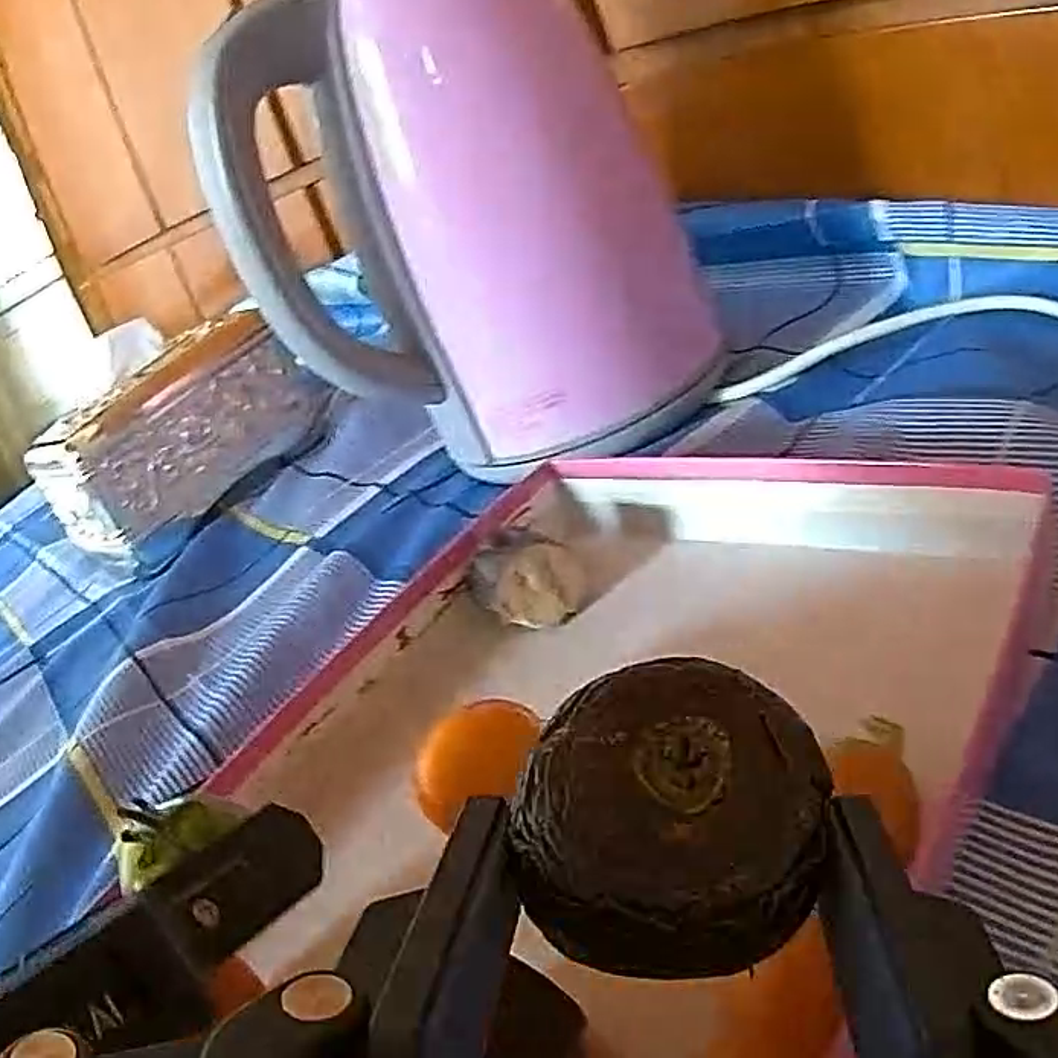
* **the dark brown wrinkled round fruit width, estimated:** 0.038 m
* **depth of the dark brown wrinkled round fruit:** 0.107 m
